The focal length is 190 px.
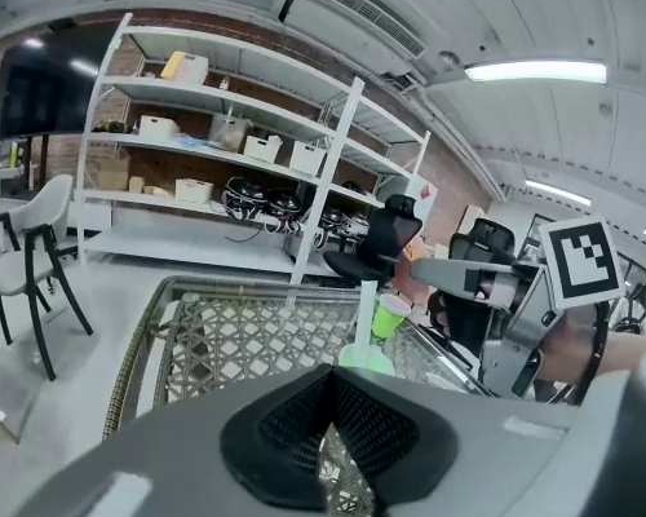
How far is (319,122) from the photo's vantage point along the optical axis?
6.365ft

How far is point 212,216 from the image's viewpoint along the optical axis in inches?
77.15

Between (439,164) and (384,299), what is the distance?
359.5 cm

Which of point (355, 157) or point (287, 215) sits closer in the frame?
point (287, 215)

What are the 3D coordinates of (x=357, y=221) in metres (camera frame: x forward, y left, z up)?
(2.008, -0.355, 0.387)

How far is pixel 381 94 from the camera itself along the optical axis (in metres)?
2.12

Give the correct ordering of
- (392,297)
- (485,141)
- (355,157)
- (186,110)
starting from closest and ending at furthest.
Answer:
(392,297) → (186,110) → (355,157) → (485,141)

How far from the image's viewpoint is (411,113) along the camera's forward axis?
237.1cm

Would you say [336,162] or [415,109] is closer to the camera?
[336,162]

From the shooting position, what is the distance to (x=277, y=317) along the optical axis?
1.285ft

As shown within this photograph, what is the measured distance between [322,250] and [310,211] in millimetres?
908

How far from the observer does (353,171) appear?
2391 mm

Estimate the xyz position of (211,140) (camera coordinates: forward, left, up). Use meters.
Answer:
(1.179, 0.790, 0.849)

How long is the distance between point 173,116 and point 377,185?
97.71 inches

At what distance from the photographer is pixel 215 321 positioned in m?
0.32

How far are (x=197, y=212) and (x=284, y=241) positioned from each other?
3.408 ft

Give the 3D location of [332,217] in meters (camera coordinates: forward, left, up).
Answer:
(1.847, -0.091, 0.390)

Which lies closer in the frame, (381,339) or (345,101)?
(381,339)

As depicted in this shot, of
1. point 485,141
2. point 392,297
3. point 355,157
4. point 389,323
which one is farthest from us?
point 485,141

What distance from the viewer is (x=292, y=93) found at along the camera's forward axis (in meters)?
1.71

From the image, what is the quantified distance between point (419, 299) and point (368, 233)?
0.86m

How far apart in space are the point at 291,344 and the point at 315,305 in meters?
0.15

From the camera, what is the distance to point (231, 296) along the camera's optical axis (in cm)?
39.9
